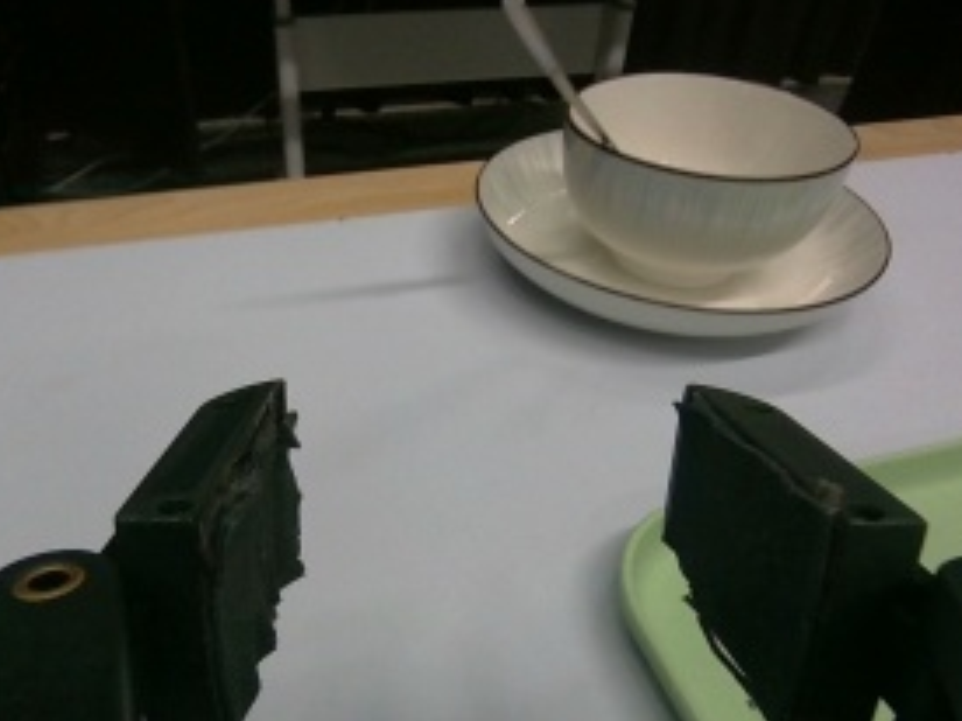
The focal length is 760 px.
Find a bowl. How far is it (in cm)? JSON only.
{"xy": [715, 183], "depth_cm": 27.1}
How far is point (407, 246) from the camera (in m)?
0.370
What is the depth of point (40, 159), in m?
1.780
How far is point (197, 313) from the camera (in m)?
0.322
